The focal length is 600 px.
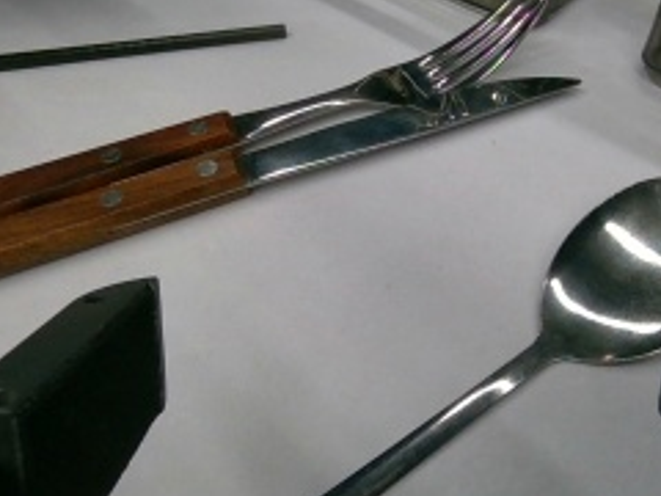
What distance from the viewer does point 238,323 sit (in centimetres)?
14.9

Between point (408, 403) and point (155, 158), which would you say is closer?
point (408, 403)

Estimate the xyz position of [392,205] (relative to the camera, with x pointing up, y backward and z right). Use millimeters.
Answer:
(12, -166, 17)

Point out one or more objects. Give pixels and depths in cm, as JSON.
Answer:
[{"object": "spoon", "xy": [596, 290], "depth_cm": 13.2}]

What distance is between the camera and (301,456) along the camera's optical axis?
0.13 meters

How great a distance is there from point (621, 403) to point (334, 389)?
0.06 meters

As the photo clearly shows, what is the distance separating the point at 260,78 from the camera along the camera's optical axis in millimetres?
208

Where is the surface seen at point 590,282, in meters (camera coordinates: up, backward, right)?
(-0.008, -0.134, 0.059)

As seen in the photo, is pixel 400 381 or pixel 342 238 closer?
pixel 400 381

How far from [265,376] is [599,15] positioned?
6.77 inches

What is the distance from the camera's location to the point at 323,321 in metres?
0.15

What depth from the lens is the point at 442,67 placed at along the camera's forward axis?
193mm

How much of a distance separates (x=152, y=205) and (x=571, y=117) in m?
0.13

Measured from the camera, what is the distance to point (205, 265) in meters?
0.16

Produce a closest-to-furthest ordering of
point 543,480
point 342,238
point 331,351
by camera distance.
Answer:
point 543,480, point 331,351, point 342,238

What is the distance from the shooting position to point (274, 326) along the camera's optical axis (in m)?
0.15

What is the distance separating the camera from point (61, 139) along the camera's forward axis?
0.658 ft

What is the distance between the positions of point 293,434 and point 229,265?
0.05 m
